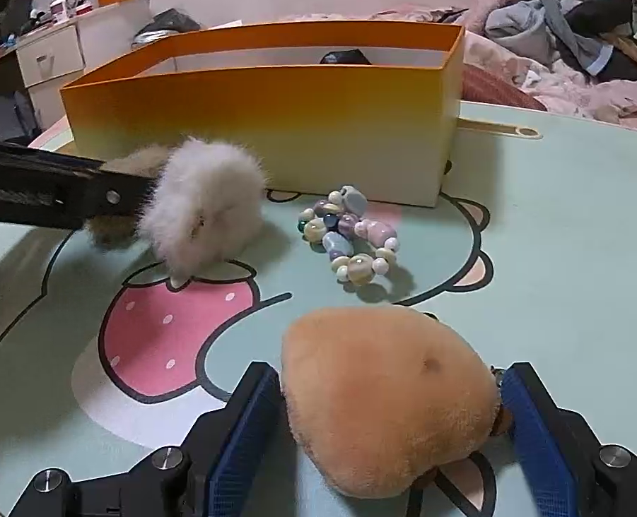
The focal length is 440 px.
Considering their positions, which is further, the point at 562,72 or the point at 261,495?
the point at 562,72

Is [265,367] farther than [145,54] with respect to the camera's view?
No

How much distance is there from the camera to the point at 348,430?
89 millimetres

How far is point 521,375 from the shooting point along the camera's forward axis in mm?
97

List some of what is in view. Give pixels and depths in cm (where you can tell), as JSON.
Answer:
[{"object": "bead bracelet", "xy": [351, 239]}, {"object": "white pompom", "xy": [205, 212], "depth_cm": 16.2}, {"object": "orange box", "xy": [263, 106], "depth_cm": 18.6}, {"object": "tan plush", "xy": [389, 394], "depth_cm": 9.1}]

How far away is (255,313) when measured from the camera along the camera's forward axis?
15.5cm

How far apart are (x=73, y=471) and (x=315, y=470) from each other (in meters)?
0.077

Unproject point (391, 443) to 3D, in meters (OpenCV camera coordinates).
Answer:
(0.015, 0.039, 0.086)

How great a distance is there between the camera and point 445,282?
0.156 meters

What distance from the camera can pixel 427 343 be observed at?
0.330ft

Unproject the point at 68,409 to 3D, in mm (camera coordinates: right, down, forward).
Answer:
(-89, 51, 127)

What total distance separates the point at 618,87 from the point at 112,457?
934mm

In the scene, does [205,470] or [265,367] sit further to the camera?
[265,367]

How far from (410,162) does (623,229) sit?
107 millimetres

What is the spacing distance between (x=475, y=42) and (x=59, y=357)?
23.29 inches

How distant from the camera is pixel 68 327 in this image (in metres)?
0.160

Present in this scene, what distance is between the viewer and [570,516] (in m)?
0.058

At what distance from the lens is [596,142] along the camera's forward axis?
0.241 m
